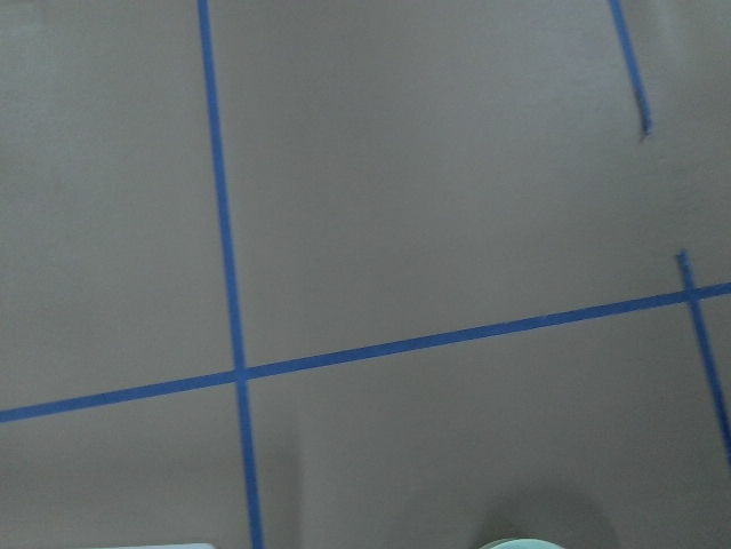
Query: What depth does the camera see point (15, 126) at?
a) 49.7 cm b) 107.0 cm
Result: a)
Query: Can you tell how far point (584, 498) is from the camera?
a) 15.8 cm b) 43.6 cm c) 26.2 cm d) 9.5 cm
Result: b)
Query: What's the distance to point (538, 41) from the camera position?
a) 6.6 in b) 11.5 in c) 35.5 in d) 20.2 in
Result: d)
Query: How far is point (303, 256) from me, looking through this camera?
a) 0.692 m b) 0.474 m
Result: b)
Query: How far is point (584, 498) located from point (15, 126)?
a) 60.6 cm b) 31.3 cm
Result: a)
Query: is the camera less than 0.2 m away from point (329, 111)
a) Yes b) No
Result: b)
